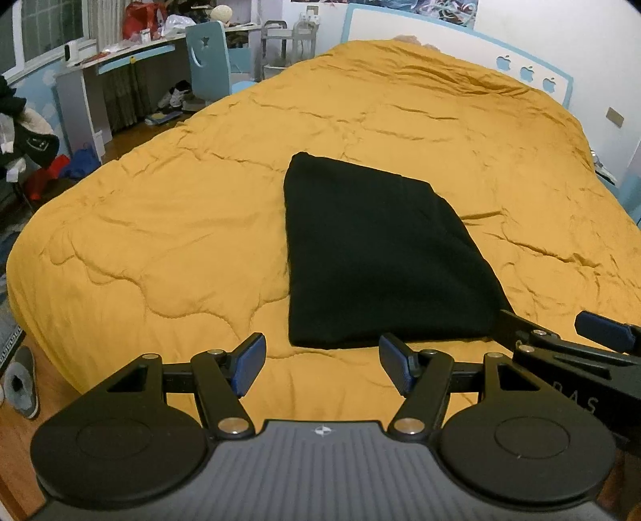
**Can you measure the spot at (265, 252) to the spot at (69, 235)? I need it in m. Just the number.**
0.304

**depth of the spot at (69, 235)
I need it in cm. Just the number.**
32.0

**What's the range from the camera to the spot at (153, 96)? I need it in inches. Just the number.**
81.5

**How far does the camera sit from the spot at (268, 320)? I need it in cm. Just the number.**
29.1

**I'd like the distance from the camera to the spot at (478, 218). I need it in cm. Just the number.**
51.0

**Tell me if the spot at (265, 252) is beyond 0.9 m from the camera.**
no

